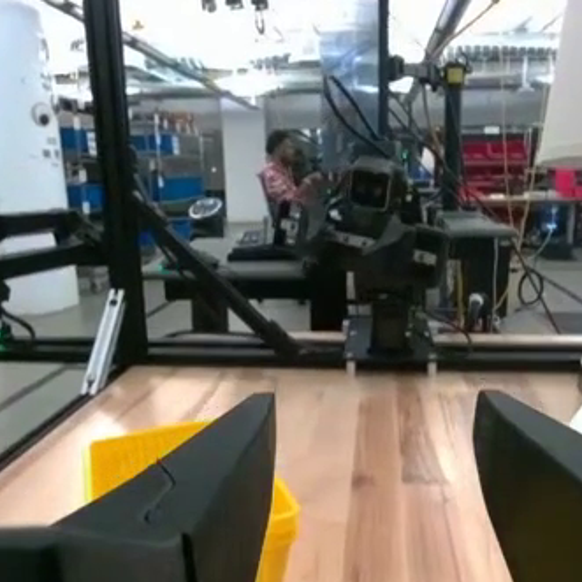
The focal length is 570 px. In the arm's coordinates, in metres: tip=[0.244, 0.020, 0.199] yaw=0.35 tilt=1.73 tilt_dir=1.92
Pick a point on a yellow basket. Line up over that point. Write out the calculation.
Yellow basket: at (118, 456)
Where the gripper would land: below the image
Offset right in the image ~ -0.166 m
Offset up in the image ~ 0.294 m
Image right, in the arm's axes = (cos(yaw), sin(yaw)) = (cos(0.35), sin(0.35)) = (0.939, 0.343)
Image up, in the arm's axes = (-sin(yaw), cos(yaw)) = (-0.343, 0.939)
Move = offset right * image right + offset up * image up = -0.166 * (0.939, 0.343) + 0.294 * (-0.343, 0.939) = (-0.257, 0.219) m
New position = tip + move = (0.244, 0.020) + (-0.257, 0.219) = (-0.013, 0.239) m
Length of the move = sqrt((-0.257)**2 + 0.219**2) = 0.338 m
Lined up before moving (within 0.02 m)? 0.338 >= 0.02, so no
